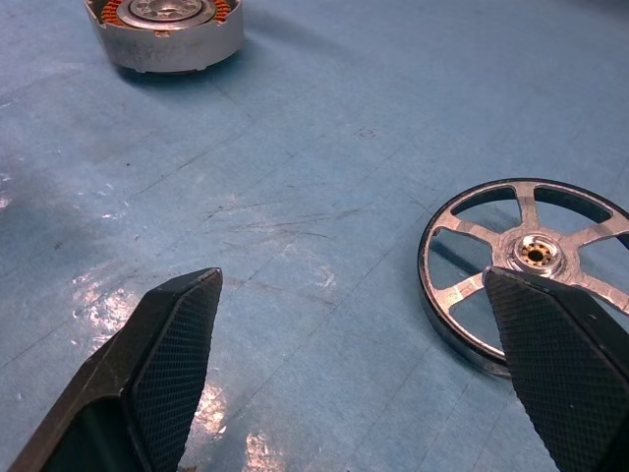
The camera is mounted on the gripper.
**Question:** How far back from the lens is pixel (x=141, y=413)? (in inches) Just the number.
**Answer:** 2.4

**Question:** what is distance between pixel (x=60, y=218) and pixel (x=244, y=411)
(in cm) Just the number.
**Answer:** 12.1

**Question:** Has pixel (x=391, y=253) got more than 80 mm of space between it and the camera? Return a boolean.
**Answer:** True

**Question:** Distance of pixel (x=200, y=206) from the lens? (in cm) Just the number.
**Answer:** 18.5

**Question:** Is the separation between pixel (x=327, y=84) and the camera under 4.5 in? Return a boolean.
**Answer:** False

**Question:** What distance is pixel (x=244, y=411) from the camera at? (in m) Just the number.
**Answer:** 0.132

